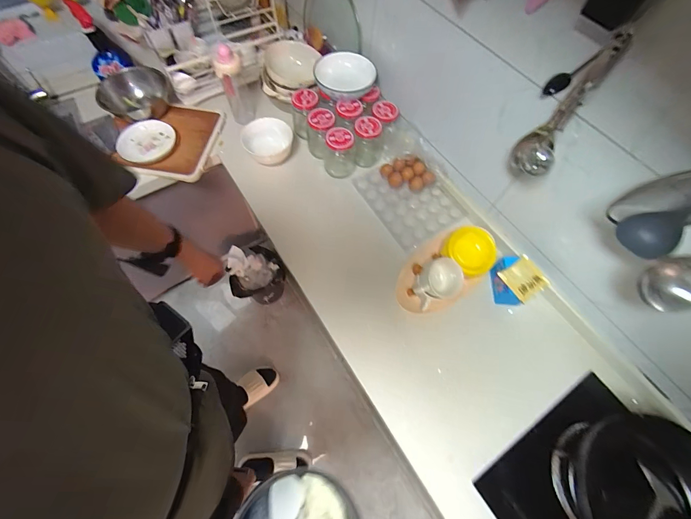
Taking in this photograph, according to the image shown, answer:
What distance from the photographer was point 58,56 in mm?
1032

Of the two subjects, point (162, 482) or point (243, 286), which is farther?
point (243, 286)

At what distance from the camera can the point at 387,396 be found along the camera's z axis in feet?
2.409

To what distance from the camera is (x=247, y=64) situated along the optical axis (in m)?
1.068

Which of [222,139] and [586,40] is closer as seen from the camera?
[586,40]

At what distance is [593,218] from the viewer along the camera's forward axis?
0.656 meters

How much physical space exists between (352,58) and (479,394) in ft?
3.206

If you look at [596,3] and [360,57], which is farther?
[360,57]

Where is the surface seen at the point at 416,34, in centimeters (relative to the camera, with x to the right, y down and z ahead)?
(18.7, -59.6, 81.4)

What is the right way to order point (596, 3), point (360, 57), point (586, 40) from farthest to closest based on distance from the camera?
1. point (360, 57)
2. point (586, 40)
3. point (596, 3)

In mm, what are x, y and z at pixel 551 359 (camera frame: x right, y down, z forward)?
(499, 242, 755)

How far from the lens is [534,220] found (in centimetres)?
77.7

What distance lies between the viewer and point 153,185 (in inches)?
37.69

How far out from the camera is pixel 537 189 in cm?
72.3

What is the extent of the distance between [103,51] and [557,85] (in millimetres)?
1274

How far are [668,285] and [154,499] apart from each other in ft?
2.488

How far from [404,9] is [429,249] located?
62.0 centimetres

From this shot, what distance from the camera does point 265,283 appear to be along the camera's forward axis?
1.346 meters

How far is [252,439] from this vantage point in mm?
1407

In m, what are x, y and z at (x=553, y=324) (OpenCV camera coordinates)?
(0.530, 0.165, 0.793)

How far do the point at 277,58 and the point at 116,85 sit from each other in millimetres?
534

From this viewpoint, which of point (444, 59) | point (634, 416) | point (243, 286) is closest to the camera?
point (634, 416)

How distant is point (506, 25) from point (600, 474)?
909 millimetres
